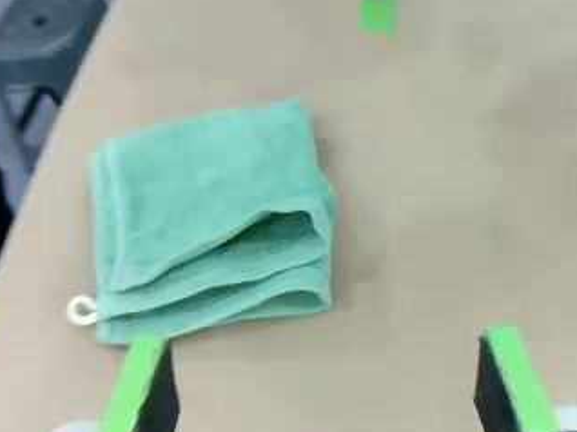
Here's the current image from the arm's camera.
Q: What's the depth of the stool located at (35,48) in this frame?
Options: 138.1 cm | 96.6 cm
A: 138.1 cm
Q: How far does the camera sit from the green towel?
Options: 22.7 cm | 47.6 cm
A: 47.6 cm
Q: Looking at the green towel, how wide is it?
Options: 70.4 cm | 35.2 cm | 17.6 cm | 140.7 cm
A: 17.6 cm
